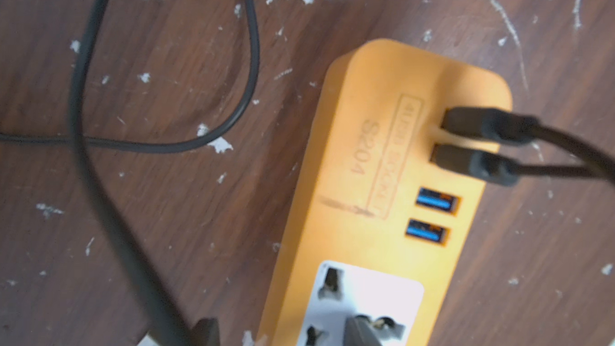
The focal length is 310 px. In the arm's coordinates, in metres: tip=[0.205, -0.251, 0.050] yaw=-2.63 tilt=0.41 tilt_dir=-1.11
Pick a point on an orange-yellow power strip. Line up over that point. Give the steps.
Orange-yellow power strip: pixel (382, 212)
Going straight down, the gripper lands at: (277, 314)
Offset right in the picture ≈ 0.031 m
Offset up in the picture ≈ 0.031 m
Picture right, in the arm's axes = (cos(yaw), sin(yaw)) = (cos(-2.63), sin(-2.63)) = (-0.872, -0.490)
Picture up, in the arm's axes = (-sin(yaw), cos(yaw)) = (0.490, -0.872)
Move = offset right · picture right + offset up · picture up = 0.031 · (-0.872, -0.490) + 0.031 · (0.490, -0.872) = (-0.012, -0.042) m
Goal = tip + move = (0.205, -0.251) + (-0.012, -0.042) = (0.193, -0.293) m
Length of the move = √((-0.012)² + (-0.042)²) = 0.044 m
Lined up before moving (within 0.02 m)? 0.044 ≥ 0.02, so no
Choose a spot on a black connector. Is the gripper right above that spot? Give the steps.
Black connector: pixel (475, 163)
Going straight down, the gripper lands at: (277, 314)
Offset right in the picture ≈ 0.049 m
Offset up in the picture ≈ 0.046 m
Picture right, in the arm's axes = (cos(yaw), sin(yaw)) = (cos(-2.63), sin(-2.63)) = (-0.872, -0.490)
Picture up, in the arm's axes = (-sin(yaw), cos(yaw)) = (0.490, -0.872)
Move = offset right · picture right + offset up · picture up = 0.049 · (-0.872, -0.490) + 0.046 · (0.490, -0.872) = (-0.020, -0.064) m
Goal = tip + move = (0.205, -0.251) + (-0.020, -0.064) = (0.185, -0.315) m
Length of the move = √((-0.020)² + (-0.064)²) = 0.067 m
Lined up (within 0.02 m)? 0.067 ≥ 0.02, so no
